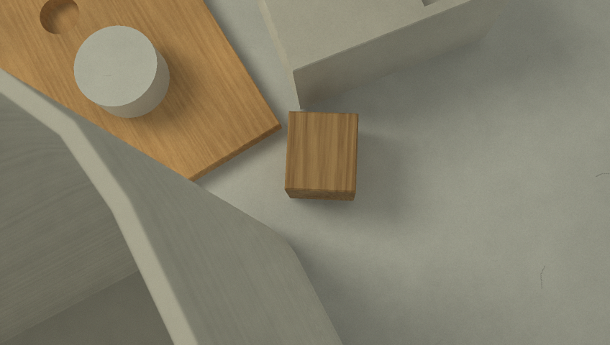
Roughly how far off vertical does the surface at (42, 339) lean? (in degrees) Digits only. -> 90
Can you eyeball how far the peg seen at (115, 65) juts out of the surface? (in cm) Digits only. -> 2.0
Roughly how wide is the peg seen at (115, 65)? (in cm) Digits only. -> 3.8
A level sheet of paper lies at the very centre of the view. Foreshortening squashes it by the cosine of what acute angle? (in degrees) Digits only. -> 10
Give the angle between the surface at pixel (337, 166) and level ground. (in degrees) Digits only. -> 0
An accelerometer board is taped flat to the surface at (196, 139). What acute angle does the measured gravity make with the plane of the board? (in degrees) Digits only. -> 90
